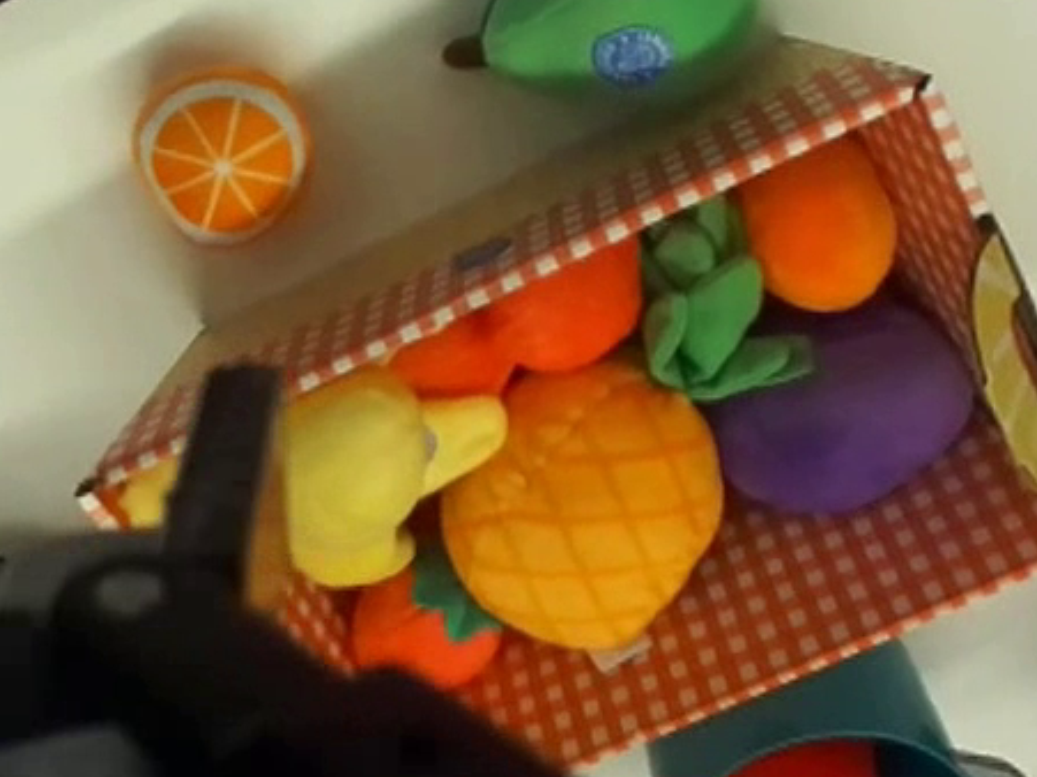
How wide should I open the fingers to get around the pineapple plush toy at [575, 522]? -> The physical width of the pineapple plush toy at [575, 522] comes out to 7.1 cm.
